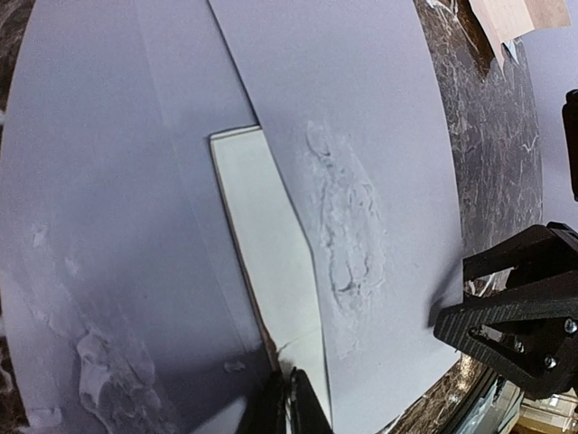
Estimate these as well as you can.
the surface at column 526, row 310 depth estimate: 0.096 m.
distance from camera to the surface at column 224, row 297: 0.081 m.
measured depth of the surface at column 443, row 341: 0.118 m.
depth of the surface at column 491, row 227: 0.216 m.
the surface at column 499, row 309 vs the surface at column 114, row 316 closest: The surface at column 114, row 316.
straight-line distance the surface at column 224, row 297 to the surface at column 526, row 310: 0.118 m.
